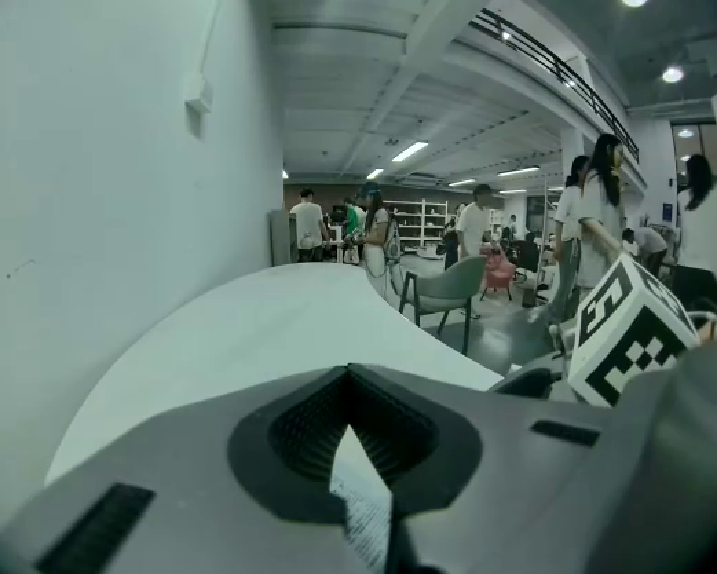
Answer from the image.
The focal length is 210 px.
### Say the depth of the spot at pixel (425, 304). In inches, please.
51.0 inches, roughly.

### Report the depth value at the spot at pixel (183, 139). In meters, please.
Approximately 0.355 meters.

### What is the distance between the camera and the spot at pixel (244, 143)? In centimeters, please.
The spot at pixel (244, 143) sits about 79.1 centimeters away.

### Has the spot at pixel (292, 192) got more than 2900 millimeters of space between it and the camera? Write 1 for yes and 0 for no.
1

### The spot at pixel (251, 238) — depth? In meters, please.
About 1.029 meters.

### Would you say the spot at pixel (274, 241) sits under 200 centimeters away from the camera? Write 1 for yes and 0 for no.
1

